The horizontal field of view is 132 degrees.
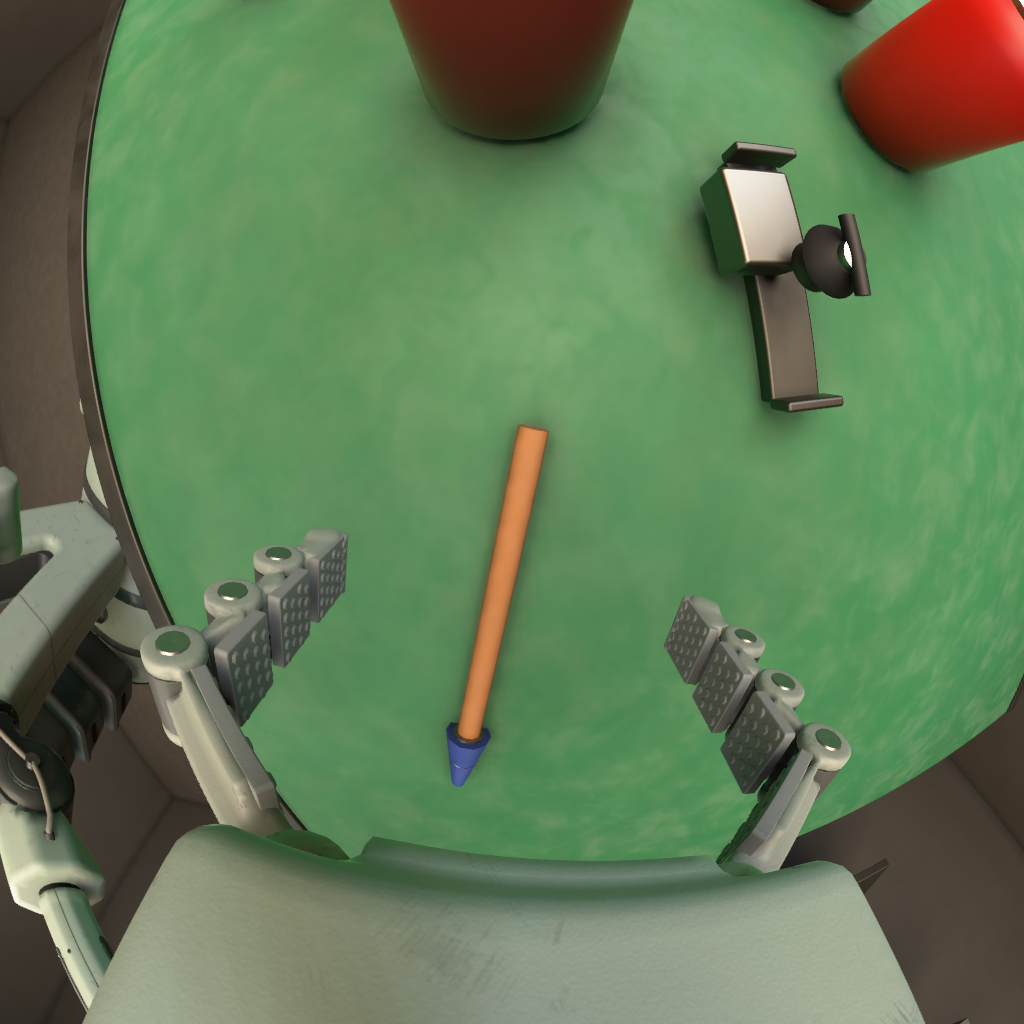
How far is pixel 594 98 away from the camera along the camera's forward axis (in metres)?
0.150

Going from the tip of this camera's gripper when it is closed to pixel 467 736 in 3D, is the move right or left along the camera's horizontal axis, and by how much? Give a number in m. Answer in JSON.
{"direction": "left", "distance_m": 0.031}

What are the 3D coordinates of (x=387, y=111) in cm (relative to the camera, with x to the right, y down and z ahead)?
(-7.0, -22.6, 17.2)

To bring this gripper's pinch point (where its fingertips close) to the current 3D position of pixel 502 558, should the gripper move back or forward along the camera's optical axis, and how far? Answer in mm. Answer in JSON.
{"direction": "forward", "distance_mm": 87}

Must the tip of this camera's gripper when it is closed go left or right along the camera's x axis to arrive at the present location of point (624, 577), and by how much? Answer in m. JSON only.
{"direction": "right", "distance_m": 0.065}

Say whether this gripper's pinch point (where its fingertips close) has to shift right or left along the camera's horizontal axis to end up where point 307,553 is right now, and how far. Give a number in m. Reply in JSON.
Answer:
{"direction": "left", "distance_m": 0.060}

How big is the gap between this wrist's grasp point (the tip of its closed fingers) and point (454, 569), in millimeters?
112

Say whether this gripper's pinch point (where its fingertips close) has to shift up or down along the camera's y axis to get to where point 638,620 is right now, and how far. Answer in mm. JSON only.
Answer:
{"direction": "down", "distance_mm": 39}

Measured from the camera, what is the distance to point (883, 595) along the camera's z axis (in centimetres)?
26.0

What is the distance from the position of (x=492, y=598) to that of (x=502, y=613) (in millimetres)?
11

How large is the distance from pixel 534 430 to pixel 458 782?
0.262 m

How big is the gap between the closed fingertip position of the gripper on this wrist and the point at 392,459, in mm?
123

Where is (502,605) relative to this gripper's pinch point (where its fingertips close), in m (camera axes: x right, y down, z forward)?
(-0.006, 0.024, 0.096)

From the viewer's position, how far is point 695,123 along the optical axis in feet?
0.560

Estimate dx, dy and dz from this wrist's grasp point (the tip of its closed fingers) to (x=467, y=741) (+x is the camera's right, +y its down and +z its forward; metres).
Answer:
(-0.031, 0.127, 0.125)

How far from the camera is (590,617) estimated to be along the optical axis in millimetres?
262

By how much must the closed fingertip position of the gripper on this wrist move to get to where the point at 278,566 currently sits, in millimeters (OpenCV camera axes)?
(-64, -14, -40)

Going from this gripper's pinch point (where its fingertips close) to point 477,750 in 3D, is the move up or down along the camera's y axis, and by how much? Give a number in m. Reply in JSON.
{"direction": "down", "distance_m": 0.134}

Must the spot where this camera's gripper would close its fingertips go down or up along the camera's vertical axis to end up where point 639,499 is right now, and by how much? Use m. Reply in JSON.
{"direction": "up", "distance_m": 0.035}
